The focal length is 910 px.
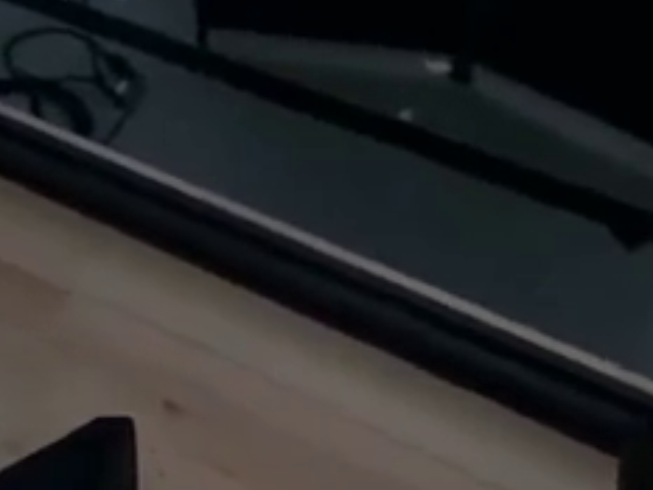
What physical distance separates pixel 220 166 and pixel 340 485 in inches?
53.34

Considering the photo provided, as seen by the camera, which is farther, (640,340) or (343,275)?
(640,340)

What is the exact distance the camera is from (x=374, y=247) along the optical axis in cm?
153.3

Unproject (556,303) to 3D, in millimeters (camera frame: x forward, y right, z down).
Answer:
(1468, 366, 95)

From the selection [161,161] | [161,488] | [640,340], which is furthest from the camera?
[161,161]

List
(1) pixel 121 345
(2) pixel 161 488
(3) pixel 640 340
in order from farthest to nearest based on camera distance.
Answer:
(3) pixel 640 340 > (1) pixel 121 345 > (2) pixel 161 488

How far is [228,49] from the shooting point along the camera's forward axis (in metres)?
1.857

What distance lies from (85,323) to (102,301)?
13mm

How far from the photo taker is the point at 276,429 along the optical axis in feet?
1.121

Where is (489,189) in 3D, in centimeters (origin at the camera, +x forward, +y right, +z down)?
(164.0, 28.7, -9.8)

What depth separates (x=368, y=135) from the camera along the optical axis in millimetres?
1719

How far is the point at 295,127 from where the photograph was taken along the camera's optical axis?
1728 mm

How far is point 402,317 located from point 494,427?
56 mm

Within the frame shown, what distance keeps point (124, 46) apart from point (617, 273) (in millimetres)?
1057

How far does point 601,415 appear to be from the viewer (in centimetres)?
34.3

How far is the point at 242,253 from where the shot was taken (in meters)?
0.385

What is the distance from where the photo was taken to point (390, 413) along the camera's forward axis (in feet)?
1.148

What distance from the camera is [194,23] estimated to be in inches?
75.82

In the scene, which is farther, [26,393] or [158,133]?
[158,133]

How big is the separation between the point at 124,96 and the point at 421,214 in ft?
2.007

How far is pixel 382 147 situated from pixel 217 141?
1.001 ft

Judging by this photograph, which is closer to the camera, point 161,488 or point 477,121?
point 161,488

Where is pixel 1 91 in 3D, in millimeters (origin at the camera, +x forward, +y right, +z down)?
(1728, -619, -292)
